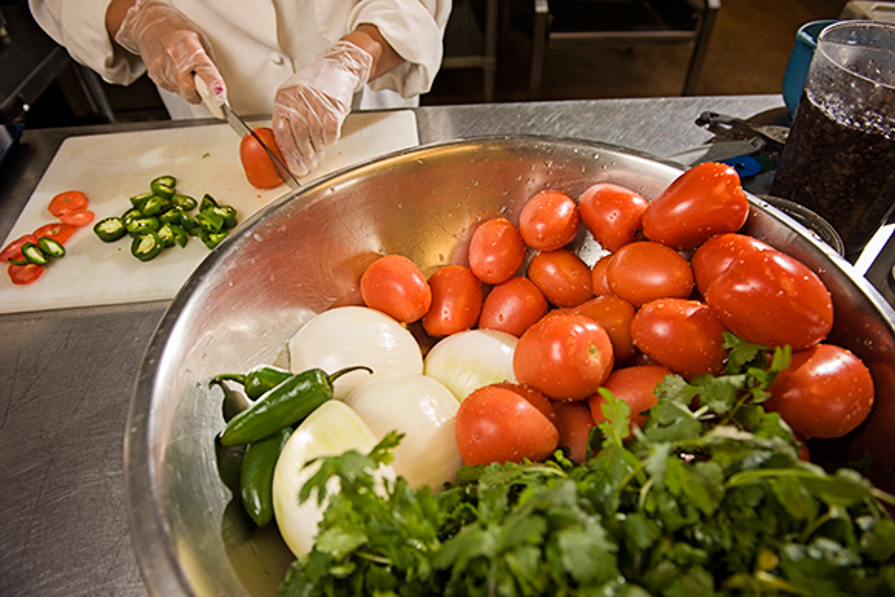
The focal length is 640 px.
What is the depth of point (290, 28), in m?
0.786
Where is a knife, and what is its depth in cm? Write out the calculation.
Pixel: (241, 128)
Endpoints: (193, 79), (300, 185)
Apparent size = sqrt((300 - 193)**2 + (185 - 79)**2) = 151 px
True size ~ 15.9 cm
Depth = focal length * true size / apparent size = 640 * 15.9 / 151 = 67.4 cm
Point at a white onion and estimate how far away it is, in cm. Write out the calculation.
Pixel: (293, 471)
Endpoints: (283, 537), (346, 404)
Apparent size = sqrt((346 - 283)**2 + (537 - 404)**2) = 147 px
True size ~ 8.4 cm
Depth = focal length * true size / apparent size = 640 * 8.4 / 147 = 36.6 cm
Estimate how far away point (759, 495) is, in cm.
27.9
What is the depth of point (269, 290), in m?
0.457
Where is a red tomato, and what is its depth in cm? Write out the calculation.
Pixel: (772, 301)
Endpoints: (712, 283), (832, 320)
Apparent size = sqrt((832 - 712)**2 + (320 - 283)**2) = 126 px
True size ~ 6.9 cm
Depth = focal length * true size / apparent size = 640 * 6.9 / 126 = 35.0 cm
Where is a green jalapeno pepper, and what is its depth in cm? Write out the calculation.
Pixel: (283, 406)
Endpoints: (221, 441), (369, 367)
Apparent size = sqrt((369 - 221)**2 + (441 - 367)**2) = 165 px
True size ~ 10.1 cm
Depth = focal length * true size / apparent size = 640 * 10.1 / 165 = 39.2 cm
